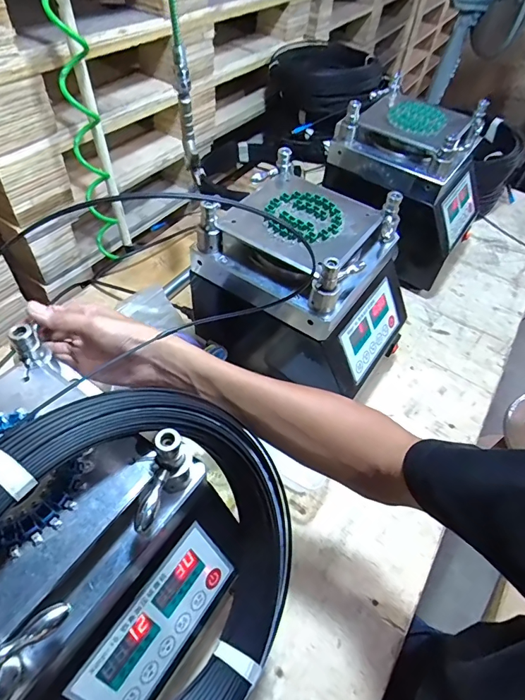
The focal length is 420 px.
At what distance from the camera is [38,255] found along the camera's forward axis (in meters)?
0.809

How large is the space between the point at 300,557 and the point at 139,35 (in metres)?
0.917

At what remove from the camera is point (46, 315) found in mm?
401

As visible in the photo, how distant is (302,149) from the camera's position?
43.77 inches

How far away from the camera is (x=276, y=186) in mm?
633

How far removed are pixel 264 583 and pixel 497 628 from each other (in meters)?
0.233

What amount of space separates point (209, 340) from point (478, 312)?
575mm

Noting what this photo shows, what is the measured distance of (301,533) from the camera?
0.566 meters

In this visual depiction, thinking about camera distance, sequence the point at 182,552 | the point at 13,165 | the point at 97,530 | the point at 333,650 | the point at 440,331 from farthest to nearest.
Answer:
the point at 440,331 > the point at 13,165 > the point at 333,650 > the point at 182,552 > the point at 97,530

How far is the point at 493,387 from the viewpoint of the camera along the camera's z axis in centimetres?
75.1

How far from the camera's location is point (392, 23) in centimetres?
178.2

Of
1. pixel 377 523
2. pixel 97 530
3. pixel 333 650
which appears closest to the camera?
pixel 97 530

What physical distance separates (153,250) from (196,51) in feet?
1.447

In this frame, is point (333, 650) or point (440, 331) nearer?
point (333, 650)

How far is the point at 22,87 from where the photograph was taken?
0.651 m

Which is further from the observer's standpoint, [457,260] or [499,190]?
[499,190]

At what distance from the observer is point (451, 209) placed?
2.598 ft

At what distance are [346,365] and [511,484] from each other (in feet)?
1.008

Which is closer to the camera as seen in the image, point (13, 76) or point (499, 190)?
point (13, 76)

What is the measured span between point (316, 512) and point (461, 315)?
0.522 meters

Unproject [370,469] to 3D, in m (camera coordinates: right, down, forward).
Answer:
(0.100, 0.111, 0.385)

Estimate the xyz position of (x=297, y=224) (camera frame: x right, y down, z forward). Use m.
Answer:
(0.044, -0.160, 0.530)

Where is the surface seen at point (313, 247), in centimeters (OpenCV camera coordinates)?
(6.5, -13.0, 52.7)
